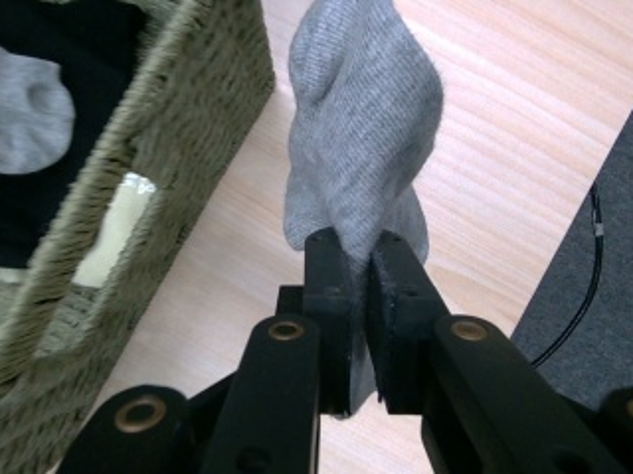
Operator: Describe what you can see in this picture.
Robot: A black gripper is holding a piece of grey ribbed fabric over a light wooden surface, beside a woven basket with black and grey fabric inside.
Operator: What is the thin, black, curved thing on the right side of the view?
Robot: A black cable
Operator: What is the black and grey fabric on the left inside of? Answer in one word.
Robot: Basket
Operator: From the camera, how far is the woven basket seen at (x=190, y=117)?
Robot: ~17.3 cm
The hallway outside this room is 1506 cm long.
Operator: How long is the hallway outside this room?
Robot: The hallway is 1506 cm long.
